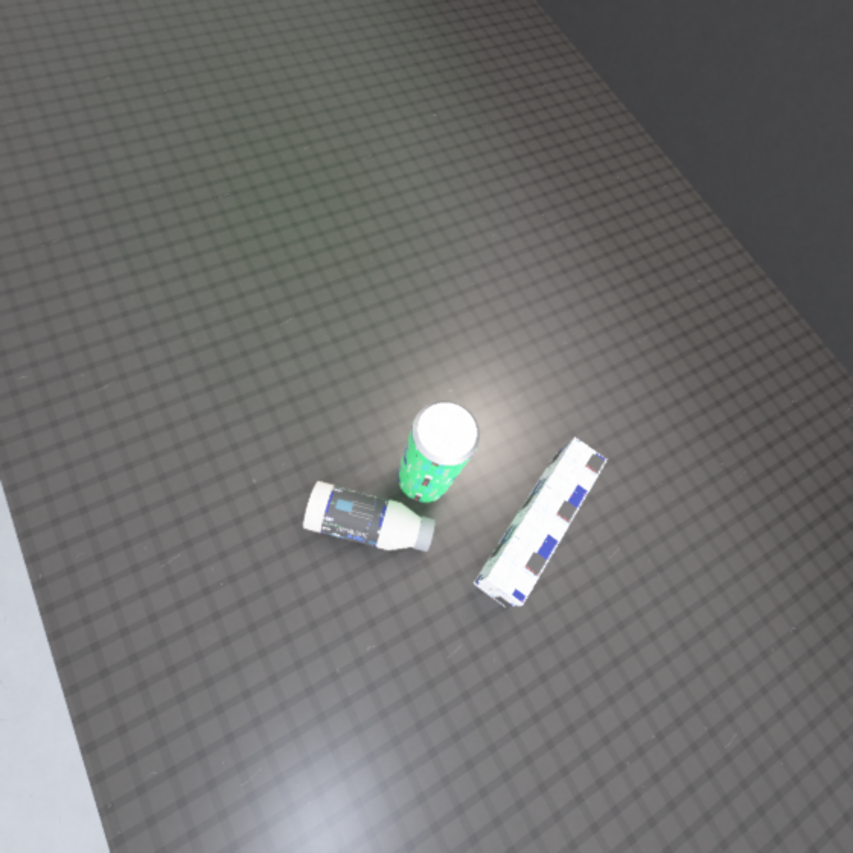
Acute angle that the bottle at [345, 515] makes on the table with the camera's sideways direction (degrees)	13
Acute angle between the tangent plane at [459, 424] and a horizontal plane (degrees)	0
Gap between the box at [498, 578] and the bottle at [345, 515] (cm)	5.4
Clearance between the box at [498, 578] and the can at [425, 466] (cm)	7.1
